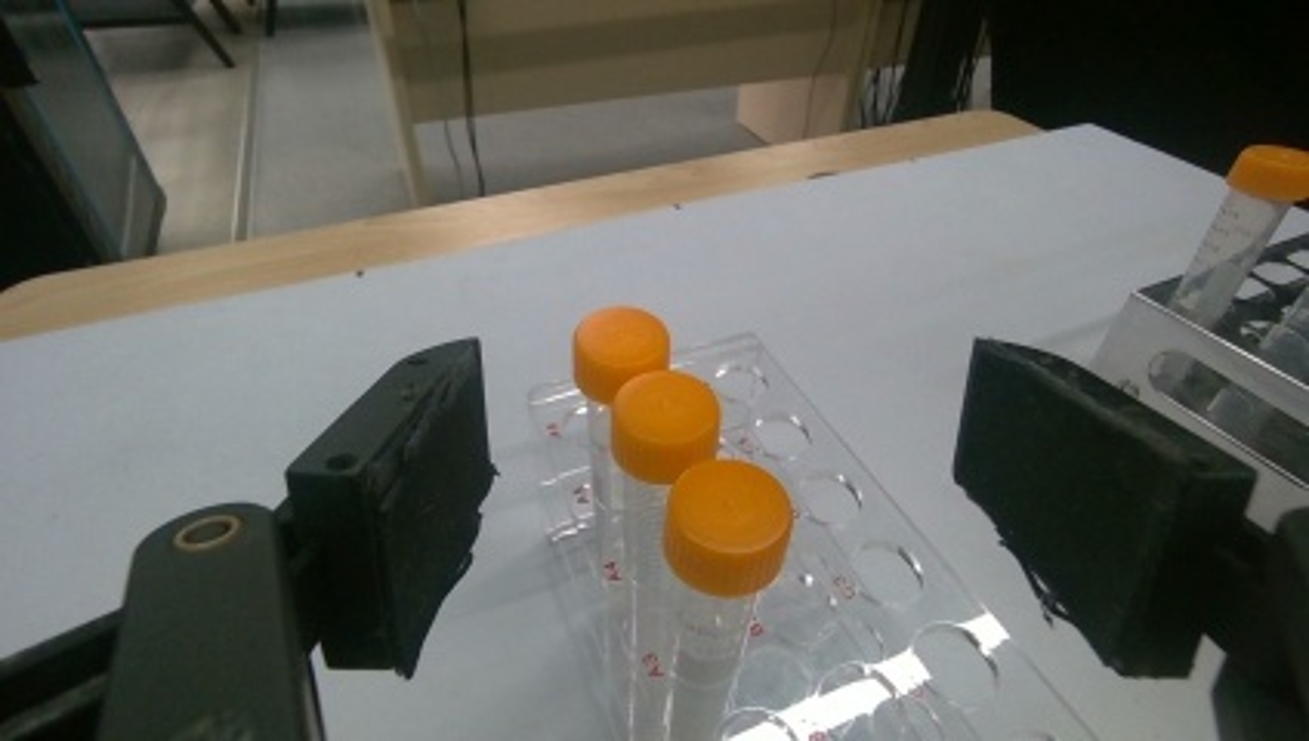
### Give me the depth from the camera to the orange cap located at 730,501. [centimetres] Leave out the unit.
11.0

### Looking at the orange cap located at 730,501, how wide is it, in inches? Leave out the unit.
0.7

